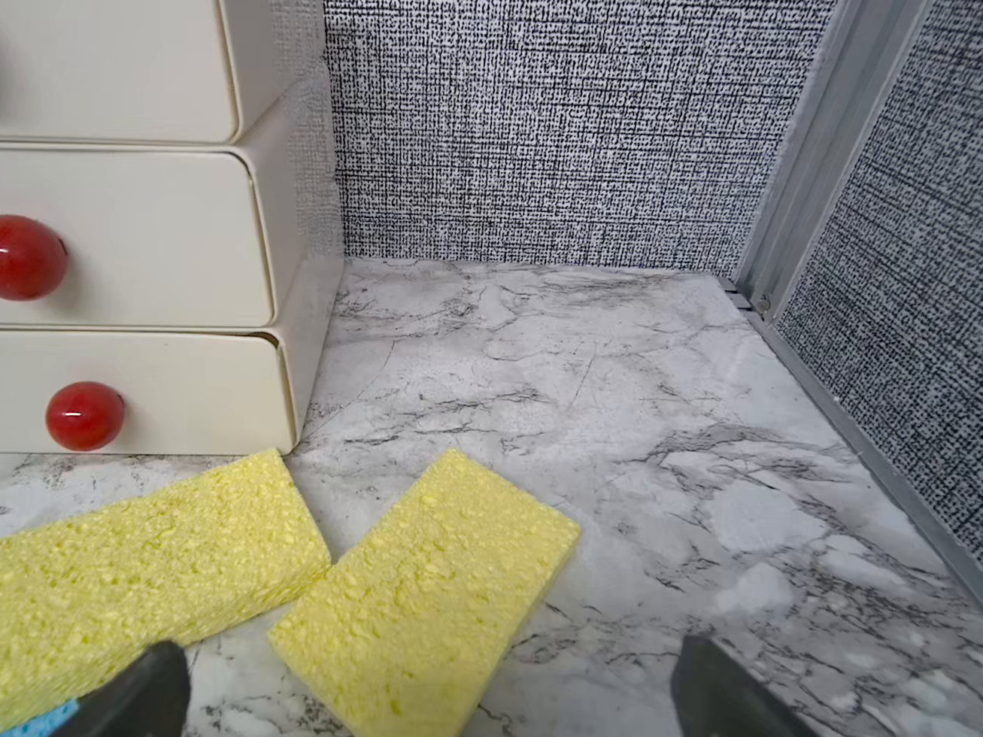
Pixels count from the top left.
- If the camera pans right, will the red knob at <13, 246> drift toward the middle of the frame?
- No
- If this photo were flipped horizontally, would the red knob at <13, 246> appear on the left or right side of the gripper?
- Right
